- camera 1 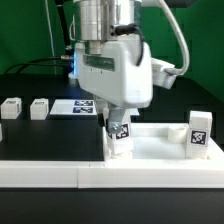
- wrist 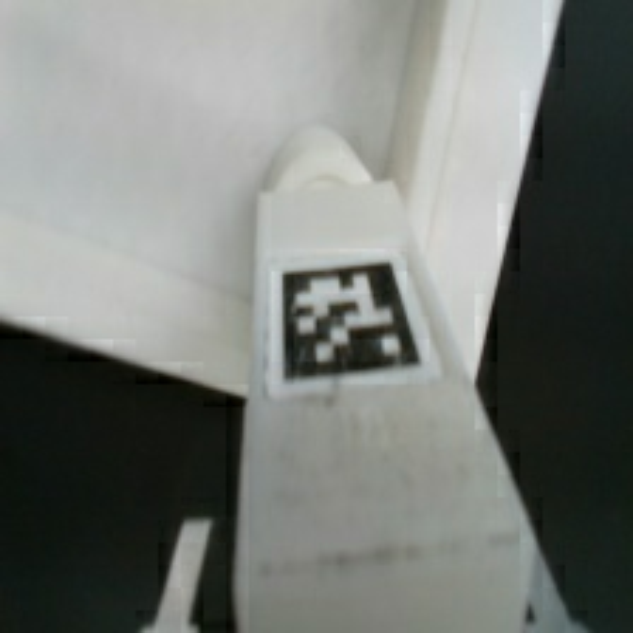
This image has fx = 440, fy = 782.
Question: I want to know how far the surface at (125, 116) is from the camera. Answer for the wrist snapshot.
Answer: 5.0 inches.

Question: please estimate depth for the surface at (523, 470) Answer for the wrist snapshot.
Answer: 6.5 inches.

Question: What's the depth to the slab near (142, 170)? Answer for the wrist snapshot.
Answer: 5.2 inches.

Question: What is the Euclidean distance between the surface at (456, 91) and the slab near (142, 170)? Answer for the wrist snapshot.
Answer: 3.5 inches.

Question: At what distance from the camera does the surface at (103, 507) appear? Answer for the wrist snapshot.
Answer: 6.0 inches.

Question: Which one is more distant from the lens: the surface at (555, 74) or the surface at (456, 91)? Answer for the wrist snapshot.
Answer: The surface at (555, 74).

